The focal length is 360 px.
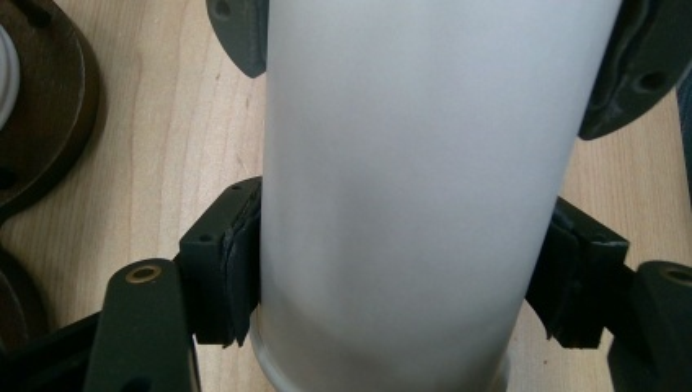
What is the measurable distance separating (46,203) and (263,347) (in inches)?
4.83

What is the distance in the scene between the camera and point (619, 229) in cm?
15.9

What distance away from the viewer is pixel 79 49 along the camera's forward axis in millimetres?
139

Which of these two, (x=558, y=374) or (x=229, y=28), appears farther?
(x=558, y=374)

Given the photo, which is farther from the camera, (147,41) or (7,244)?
(147,41)

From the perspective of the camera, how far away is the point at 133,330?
1.73 inches

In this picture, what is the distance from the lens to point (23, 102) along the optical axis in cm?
13.2

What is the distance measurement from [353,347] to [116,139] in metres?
0.138

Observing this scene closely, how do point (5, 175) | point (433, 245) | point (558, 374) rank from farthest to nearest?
point (558, 374)
point (5, 175)
point (433, 245)

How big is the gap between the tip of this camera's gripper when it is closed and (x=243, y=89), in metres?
0.086

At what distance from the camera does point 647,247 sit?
159mm

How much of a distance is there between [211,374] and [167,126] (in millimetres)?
100

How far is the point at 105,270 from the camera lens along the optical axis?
0.134m

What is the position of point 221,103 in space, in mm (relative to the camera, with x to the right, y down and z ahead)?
(-53, -39, 151)

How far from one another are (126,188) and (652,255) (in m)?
0.229

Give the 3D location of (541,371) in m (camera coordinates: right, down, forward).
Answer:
(0.080, 0.072, 0.145)

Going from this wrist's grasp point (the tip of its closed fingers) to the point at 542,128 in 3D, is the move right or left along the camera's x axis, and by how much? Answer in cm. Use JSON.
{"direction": "right", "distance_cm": 1.6}

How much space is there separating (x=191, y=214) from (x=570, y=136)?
0.431ft

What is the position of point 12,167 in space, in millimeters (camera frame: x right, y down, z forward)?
(-121, -10, 127)

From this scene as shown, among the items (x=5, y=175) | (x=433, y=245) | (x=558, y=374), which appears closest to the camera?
(x=433, y=245)

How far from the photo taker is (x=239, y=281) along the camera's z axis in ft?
0.210

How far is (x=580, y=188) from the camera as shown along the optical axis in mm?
161

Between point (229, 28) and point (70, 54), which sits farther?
point (70, 54)

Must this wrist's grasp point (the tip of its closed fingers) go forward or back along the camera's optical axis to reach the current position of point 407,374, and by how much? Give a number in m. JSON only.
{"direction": "back", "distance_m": 0.056}

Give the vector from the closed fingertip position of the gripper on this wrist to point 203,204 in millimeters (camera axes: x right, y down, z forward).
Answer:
(-67, -4, 29)

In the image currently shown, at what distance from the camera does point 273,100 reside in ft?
0.176

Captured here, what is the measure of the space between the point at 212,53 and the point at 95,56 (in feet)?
0.159
